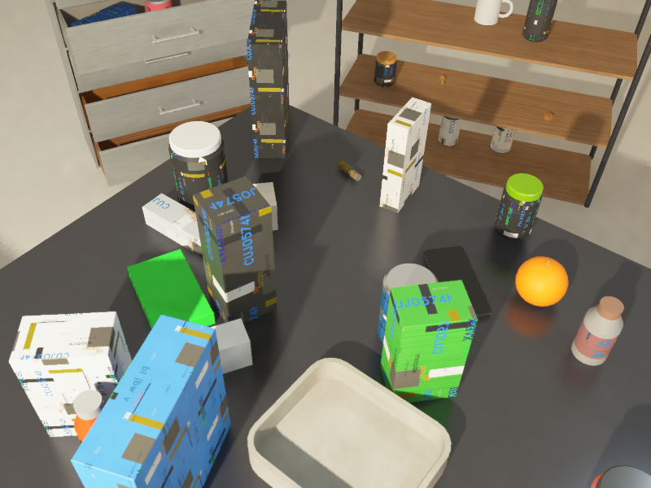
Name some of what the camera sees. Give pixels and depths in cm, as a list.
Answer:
- bottle (598, 332): 87.7 cm

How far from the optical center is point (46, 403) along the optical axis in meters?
0.78

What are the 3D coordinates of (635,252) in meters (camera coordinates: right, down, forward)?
(0.917, 0.025, 1.972)

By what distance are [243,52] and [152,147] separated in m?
0.43

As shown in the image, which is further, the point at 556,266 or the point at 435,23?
the point at 435,23

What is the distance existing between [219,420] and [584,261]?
2.067 ft

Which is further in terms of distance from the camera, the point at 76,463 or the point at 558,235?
the point at 558,235

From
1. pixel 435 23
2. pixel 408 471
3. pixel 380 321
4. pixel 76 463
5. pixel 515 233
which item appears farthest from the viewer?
pixel 435 23

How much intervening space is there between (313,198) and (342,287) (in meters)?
0.21

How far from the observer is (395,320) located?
0.79m

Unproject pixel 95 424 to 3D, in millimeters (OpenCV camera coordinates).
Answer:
(-215, 170, 626)

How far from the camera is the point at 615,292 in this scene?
102.0cm

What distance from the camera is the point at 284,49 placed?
1.15 m

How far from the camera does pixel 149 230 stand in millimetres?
1098

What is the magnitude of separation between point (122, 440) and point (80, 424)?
0.465ft

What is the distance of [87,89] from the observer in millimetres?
2001

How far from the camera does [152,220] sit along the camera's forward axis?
3.560 feet

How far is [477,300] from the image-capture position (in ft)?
3.26
